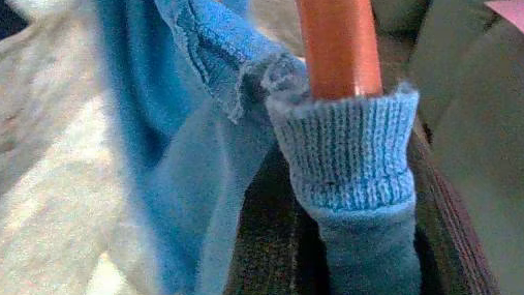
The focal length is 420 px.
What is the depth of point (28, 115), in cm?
76.8
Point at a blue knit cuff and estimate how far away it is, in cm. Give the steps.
Location: (344, 147)
Opposite edges: (284, 153), (406, 146)
Apparent size = sqrt((406 - 284)^2 + (153 - 146)^2) = 122 px
Physical size ≈ 1.7 cm
Distance = focal length * physical size / apparent size = 420 * 1.7 / 122 = 5.9 cm
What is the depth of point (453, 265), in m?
0.057
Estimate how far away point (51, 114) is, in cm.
77.5
